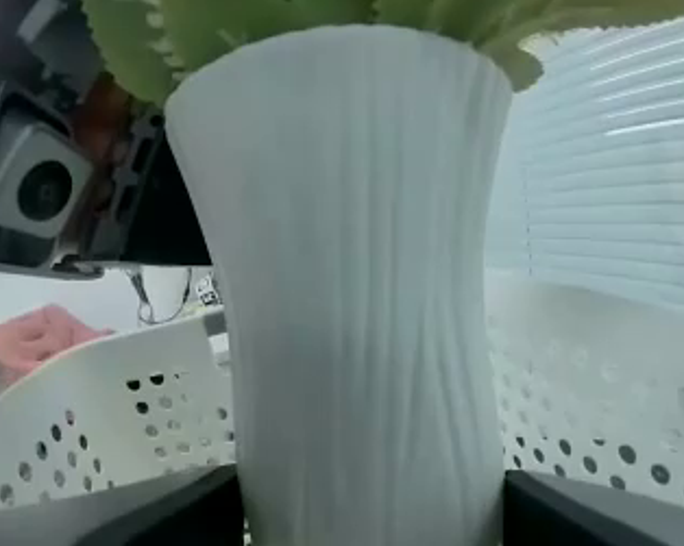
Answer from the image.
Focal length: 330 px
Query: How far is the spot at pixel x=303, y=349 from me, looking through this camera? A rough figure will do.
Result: ~6 cm
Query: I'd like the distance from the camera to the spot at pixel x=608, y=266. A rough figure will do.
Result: ~35 cm
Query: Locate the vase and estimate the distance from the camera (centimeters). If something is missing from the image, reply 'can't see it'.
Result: x=362, y=336, 6 cm
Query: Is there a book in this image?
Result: nope
